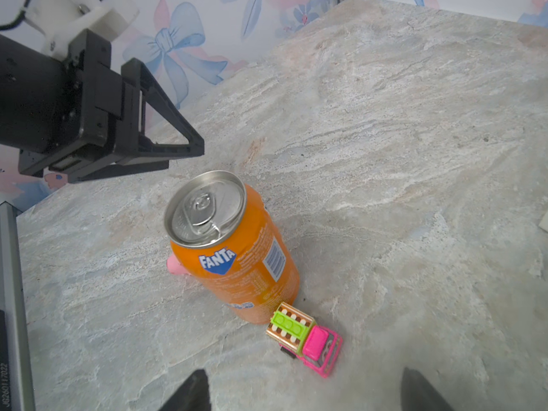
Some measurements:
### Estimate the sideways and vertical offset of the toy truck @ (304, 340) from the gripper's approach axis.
0.001 m right, 0.072 m down

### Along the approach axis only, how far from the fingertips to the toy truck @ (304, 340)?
0.082 m

